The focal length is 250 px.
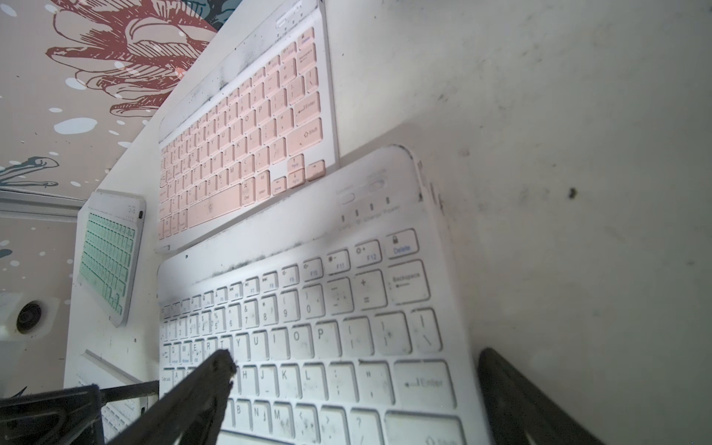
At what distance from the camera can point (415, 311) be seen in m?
0.10

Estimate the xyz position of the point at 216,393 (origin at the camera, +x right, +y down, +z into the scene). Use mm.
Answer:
(-47, 56, 86)

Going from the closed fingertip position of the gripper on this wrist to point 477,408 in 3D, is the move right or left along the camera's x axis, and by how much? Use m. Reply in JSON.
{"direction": "right", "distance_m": 0.041}

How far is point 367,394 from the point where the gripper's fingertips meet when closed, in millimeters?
24

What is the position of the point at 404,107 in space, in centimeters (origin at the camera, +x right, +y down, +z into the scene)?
(2.6, -5.4, 13.0)

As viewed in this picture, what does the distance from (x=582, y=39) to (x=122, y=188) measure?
19.86 inches

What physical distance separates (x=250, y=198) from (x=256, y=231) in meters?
0.04

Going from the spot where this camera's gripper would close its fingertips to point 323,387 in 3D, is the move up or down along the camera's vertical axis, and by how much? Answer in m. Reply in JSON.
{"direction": "down", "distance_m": 0.025}

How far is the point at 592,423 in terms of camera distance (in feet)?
0.27

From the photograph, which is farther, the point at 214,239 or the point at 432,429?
the point at 214,239

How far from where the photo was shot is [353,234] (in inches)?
4.66

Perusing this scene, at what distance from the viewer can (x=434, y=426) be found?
9.2 cm

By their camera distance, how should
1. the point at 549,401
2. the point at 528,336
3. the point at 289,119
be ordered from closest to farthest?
the point at 549,401, the point at 528,336, the point at 289,119

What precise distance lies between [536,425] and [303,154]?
154mm

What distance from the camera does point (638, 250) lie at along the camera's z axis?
0.08 metres

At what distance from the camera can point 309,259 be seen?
13.1cm

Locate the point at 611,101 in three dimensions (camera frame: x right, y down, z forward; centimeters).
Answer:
(9.0, -3.8, 8.7)

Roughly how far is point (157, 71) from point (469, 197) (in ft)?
1.35

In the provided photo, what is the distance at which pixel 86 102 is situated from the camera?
0.35 metres

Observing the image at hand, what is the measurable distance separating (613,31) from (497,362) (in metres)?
0.12

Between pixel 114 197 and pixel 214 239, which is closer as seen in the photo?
pixel 214 239

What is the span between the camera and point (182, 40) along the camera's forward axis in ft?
0.97

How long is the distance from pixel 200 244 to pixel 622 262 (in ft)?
0.77

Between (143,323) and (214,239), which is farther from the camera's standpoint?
(143,323)

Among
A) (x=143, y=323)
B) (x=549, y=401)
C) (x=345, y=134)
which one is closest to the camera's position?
(x=549, y=401)

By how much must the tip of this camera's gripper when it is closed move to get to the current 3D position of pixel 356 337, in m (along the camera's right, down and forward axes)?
(0.000, -0.001, 0.018)

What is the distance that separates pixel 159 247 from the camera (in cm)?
26.5
